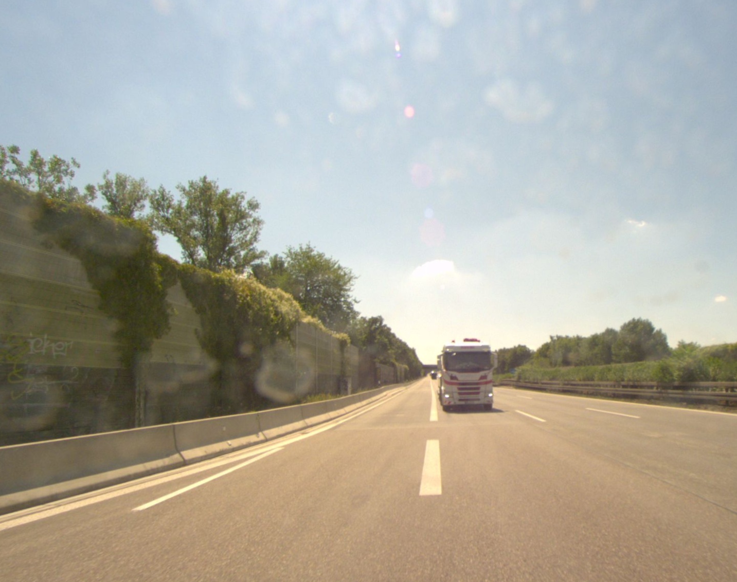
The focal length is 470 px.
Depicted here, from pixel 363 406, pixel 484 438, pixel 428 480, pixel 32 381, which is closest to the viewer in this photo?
pixel 428 480

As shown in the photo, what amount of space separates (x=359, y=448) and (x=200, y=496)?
4.84 m

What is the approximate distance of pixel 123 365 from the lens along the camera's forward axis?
1098cm

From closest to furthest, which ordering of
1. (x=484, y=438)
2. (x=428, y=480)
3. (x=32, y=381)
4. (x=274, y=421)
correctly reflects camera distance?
(x=428, y=480), (x=32, y=381), (x=484, y=438), (x=274, y=421)

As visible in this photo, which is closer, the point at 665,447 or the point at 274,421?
the point at 665,447

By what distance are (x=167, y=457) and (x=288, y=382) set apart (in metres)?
11.4

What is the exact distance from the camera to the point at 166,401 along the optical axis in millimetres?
12262

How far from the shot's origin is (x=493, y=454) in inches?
364

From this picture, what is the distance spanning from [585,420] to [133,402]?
13372mm

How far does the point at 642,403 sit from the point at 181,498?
903 inches

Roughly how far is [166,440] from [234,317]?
6.25m

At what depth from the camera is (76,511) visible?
278 inches

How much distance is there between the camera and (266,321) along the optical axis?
55.5 ft

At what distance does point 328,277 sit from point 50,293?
36.5 m

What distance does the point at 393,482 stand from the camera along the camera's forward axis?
7.44 metres

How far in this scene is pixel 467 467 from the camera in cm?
824

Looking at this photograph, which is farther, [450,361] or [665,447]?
[450,361]

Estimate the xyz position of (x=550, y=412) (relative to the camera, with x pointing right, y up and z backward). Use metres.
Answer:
(8.11, -5.26, -19.19)

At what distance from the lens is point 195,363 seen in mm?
13822

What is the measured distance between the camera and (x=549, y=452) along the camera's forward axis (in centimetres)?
913

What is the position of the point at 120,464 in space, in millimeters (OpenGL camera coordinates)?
(-4143, -3016, -8624)

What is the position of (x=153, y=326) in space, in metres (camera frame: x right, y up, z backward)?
(-4.69, -0.92, -11.85)
